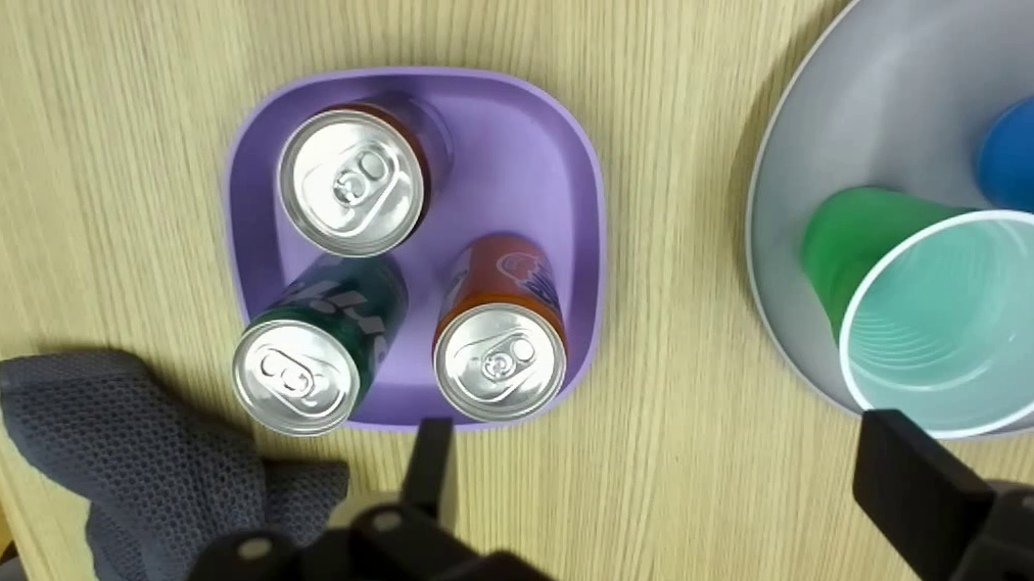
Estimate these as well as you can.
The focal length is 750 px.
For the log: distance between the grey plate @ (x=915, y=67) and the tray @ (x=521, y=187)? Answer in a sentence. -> Measured point to point, the grey plate @ (x=915, y=67) and the tray @ (x=521, y=187) are 19cm apart.
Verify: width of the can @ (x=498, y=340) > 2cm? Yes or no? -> yes
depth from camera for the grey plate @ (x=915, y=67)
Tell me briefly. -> The camera is separated from the grey plate @ (x=915, y=67) by 35cm.
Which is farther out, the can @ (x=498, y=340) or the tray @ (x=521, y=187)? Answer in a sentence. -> Of the can @ (x=498, y=340) and the tray @ (x=521, y=187), the more remote from the camera is the tray.
